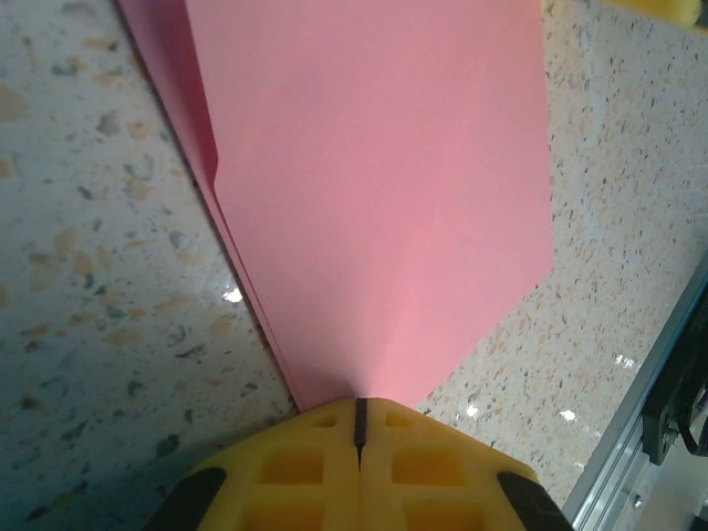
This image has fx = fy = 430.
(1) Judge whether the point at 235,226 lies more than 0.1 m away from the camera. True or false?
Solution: false
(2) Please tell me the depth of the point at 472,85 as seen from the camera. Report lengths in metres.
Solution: 0.097
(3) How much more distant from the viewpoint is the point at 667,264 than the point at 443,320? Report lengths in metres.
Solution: 0.130
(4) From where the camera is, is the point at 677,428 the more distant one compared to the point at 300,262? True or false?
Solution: true
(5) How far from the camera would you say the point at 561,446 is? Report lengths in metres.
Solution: 0.189
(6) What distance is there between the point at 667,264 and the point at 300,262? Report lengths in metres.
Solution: 0.247
